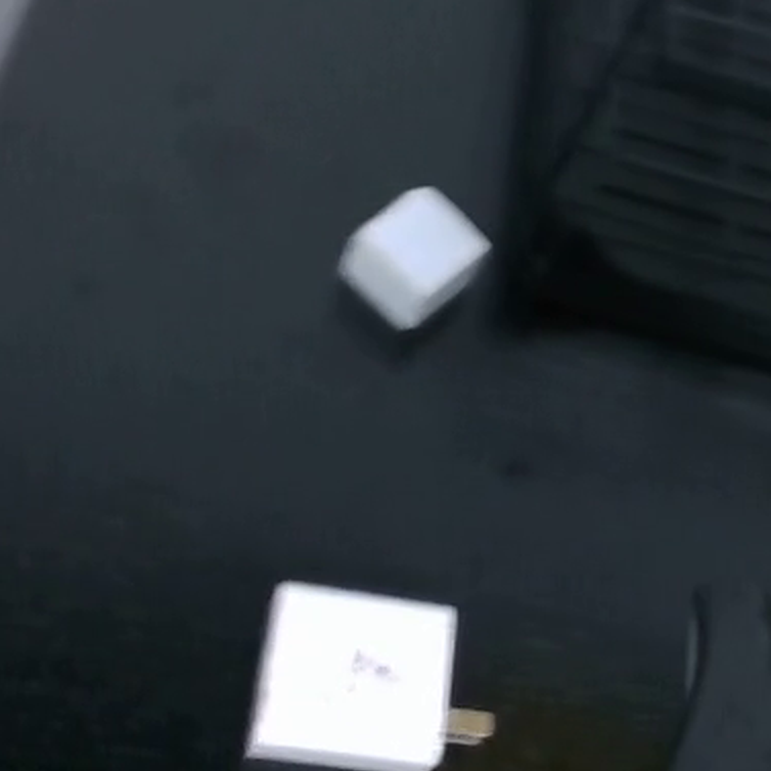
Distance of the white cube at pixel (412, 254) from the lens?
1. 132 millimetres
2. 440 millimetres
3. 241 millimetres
2. 440 millimetres
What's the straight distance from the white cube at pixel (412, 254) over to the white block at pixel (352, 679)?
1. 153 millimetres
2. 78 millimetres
1. 153 millimetres
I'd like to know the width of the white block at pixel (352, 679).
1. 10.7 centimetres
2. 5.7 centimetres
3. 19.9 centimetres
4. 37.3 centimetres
2. 5.7 centimetres
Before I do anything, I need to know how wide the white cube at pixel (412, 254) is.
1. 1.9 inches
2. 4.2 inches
1. 1.9 inches
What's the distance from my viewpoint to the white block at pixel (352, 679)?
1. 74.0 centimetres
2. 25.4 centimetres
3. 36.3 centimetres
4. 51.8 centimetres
3. 36.3 centimetres
